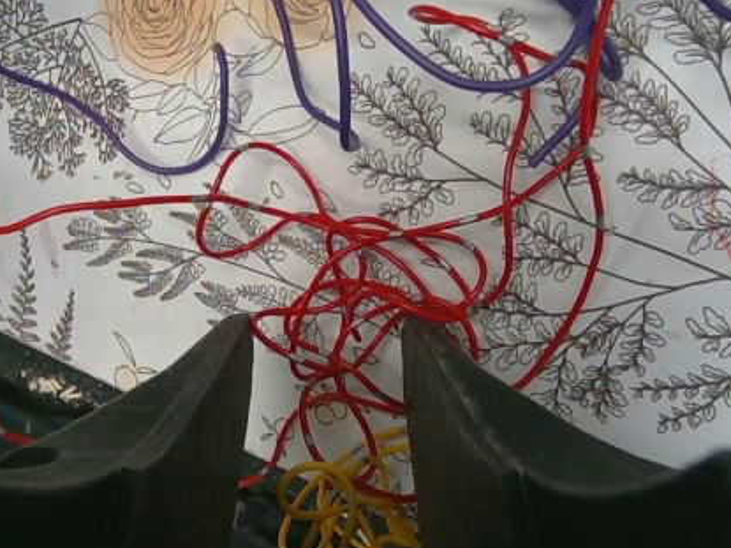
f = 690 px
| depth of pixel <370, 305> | 15.8 centimeters |
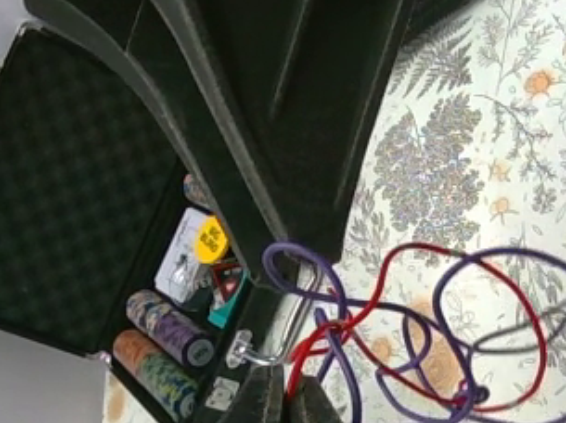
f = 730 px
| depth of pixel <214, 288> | 70.1 centimeters |
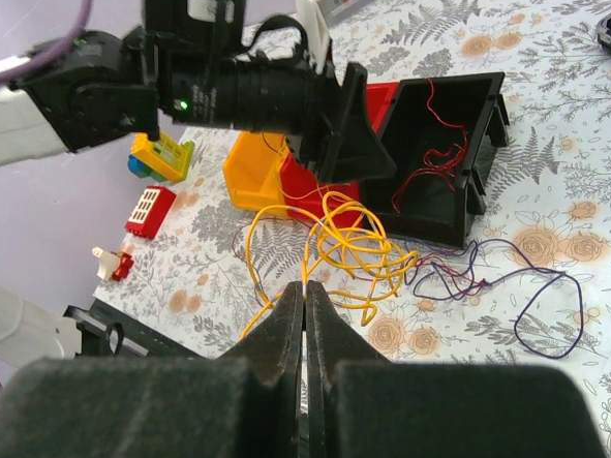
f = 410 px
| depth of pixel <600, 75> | 43.8 centimeters |
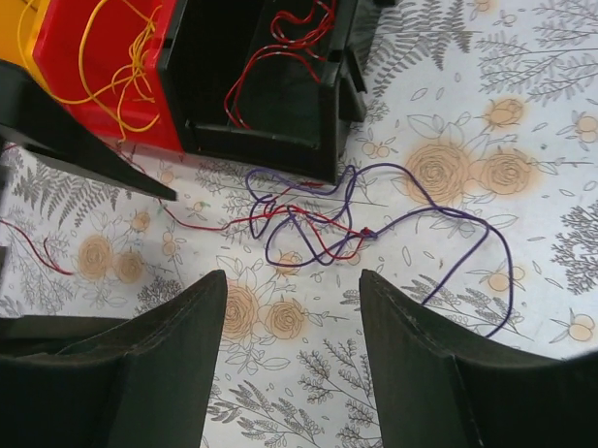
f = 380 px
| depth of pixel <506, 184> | 23.4 centimeters |
